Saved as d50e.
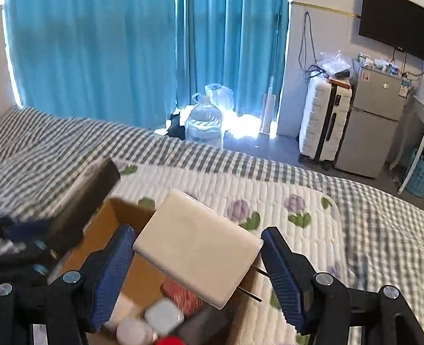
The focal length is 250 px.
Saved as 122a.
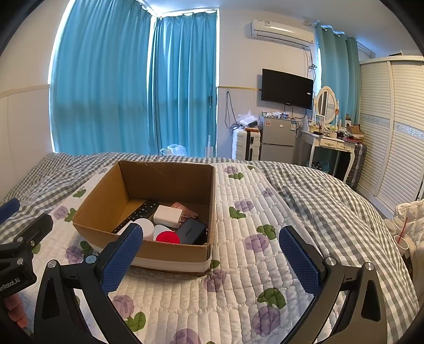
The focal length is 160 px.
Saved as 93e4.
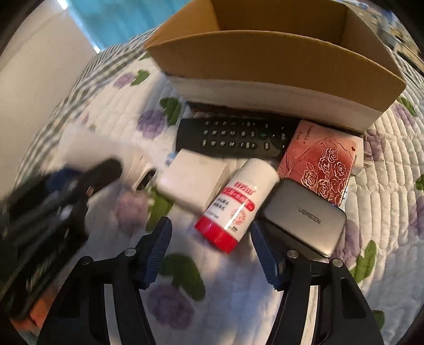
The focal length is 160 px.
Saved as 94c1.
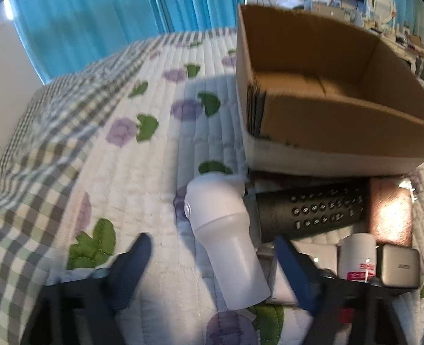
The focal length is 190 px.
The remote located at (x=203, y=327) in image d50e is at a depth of 26.4 centimeters.
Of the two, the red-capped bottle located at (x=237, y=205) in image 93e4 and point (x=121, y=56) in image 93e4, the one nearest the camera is the red-capped bottle located at (x=237, y=205) in image 93e4.
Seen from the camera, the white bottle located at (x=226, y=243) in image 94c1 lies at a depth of 11.3 centimeters.
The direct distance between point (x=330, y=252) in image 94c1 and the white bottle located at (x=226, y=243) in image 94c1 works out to 8.2 centimeters.
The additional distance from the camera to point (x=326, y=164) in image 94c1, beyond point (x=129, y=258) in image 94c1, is 4.9 centimeters.
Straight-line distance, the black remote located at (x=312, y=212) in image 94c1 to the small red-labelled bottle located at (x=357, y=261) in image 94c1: 5.8 centimeters.
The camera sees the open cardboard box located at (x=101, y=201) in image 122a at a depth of 24.9 centimeters.
